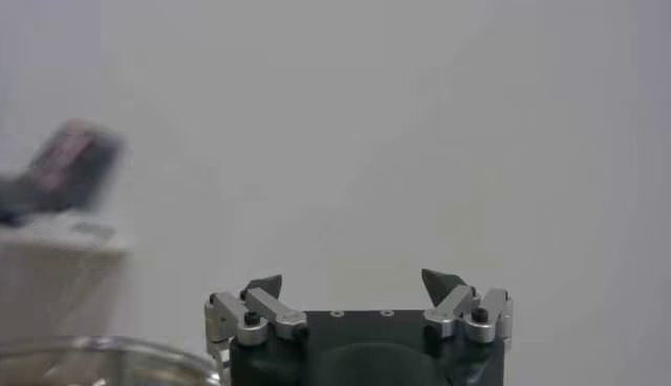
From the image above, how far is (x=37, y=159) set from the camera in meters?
1.162

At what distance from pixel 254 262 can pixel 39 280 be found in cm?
70.7

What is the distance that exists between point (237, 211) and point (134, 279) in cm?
31.8

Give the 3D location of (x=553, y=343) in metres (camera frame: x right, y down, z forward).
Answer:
(0.279, 0.187, 0.444)

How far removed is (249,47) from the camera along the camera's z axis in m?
0.929

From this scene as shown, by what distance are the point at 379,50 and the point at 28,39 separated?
55.04 inches

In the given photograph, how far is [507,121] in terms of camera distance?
564 mm

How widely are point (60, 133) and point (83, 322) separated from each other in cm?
68.8

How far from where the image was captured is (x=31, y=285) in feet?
3.104

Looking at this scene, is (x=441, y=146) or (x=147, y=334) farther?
(x=147, y=334)

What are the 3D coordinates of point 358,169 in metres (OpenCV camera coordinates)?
(0.038, -0.057, 0.665)

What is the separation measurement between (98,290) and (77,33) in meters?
1.025

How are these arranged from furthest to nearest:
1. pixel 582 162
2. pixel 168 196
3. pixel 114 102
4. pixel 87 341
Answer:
pixel 114 102, pixel 168 196, pixel 582 162, pixel 87 341

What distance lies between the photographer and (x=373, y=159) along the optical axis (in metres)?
0.657

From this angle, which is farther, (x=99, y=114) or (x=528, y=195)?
(x=99, y=114)

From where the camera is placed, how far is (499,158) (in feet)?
1.802

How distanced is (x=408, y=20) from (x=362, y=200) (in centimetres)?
40.9

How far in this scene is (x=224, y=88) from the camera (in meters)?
0.921

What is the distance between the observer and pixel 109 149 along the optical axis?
1022mm

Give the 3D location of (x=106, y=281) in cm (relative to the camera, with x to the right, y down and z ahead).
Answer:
(-57.9, 20.5, 85.4)

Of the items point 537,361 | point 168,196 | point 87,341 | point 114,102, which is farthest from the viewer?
point 114,102

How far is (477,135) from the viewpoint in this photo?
0.580 metres

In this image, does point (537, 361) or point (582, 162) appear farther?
point (582, 162)
